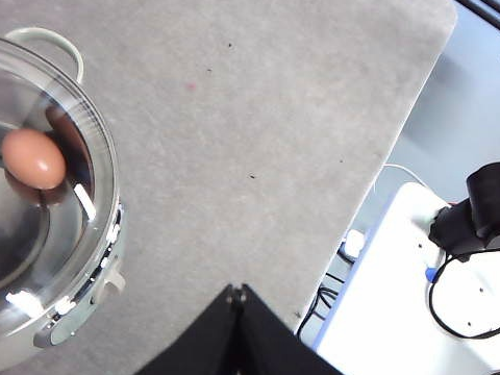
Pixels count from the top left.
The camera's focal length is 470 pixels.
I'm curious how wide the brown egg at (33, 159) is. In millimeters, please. It's about 60 millimeters across.
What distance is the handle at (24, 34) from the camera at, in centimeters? Around 39.4 centimeters.
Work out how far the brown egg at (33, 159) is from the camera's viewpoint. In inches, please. Close to 15.8 inches.
